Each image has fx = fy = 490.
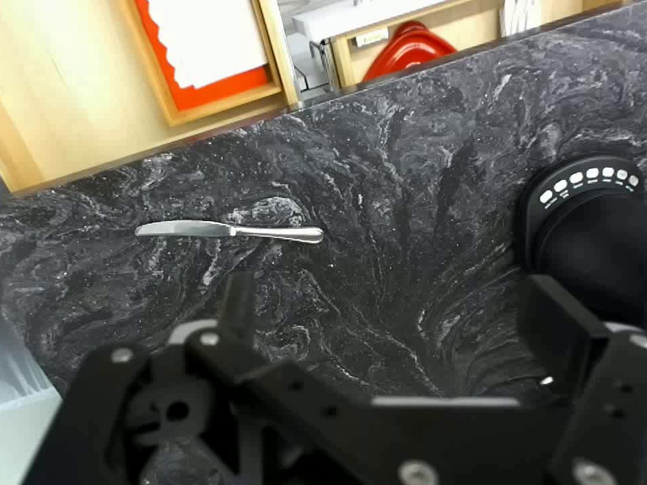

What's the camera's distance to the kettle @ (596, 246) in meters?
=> 0.603
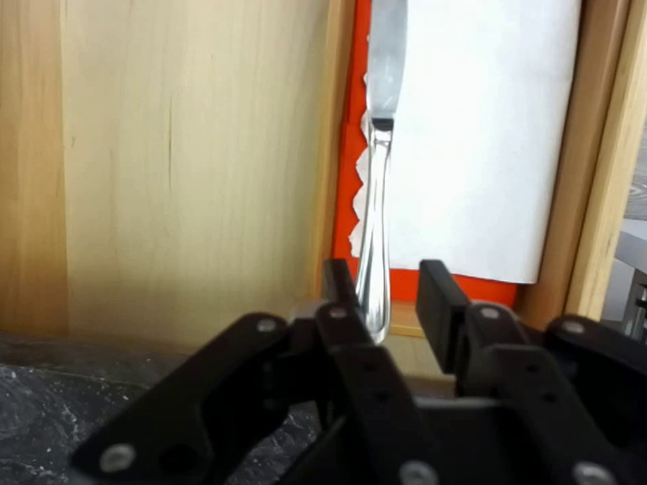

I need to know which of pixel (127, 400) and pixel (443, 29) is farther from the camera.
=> pixel (443, 29)
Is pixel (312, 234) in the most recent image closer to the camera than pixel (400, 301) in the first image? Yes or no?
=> yes
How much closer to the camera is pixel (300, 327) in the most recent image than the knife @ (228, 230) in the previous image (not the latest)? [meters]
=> 0.473
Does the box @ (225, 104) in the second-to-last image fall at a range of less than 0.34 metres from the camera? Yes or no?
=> no
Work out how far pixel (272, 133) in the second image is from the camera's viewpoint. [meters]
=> 0.355
